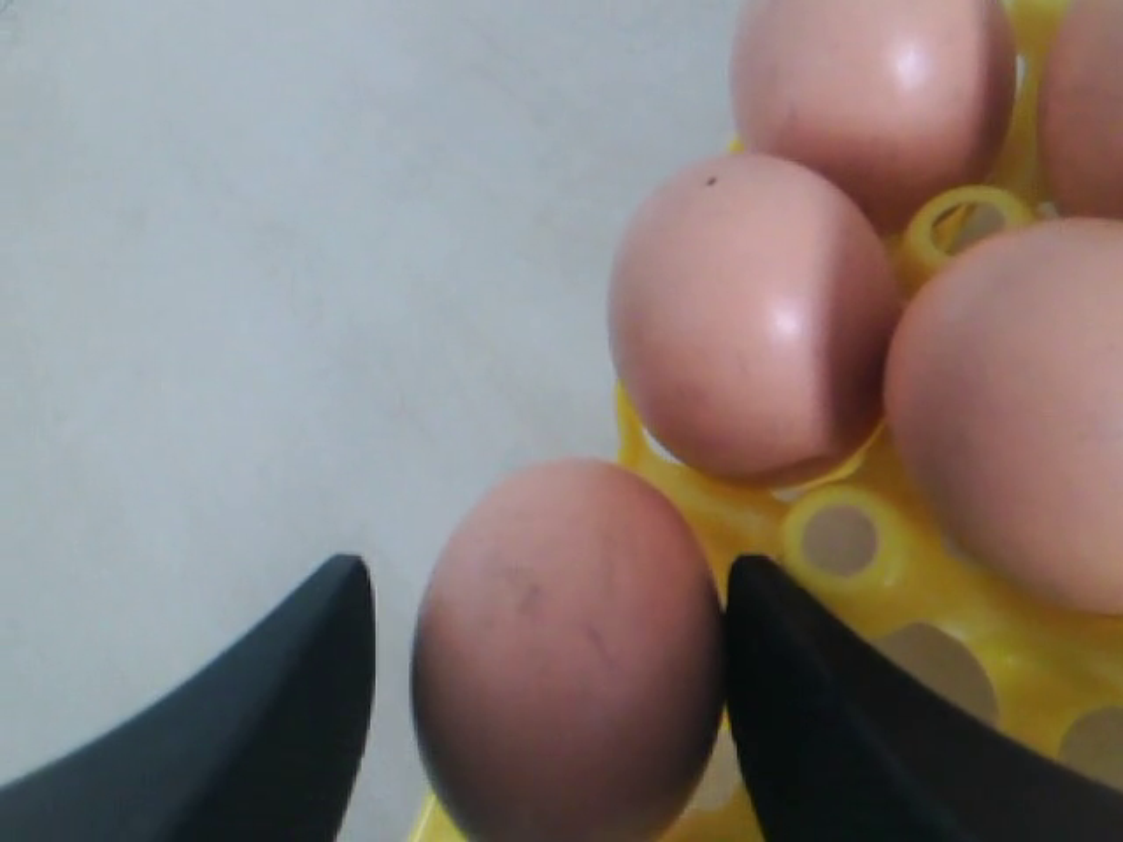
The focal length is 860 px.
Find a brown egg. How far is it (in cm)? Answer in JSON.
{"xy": [571, 692], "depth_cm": 9.7}
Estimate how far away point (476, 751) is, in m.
0.10
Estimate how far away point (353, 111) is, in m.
0.32
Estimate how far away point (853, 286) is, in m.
0.12
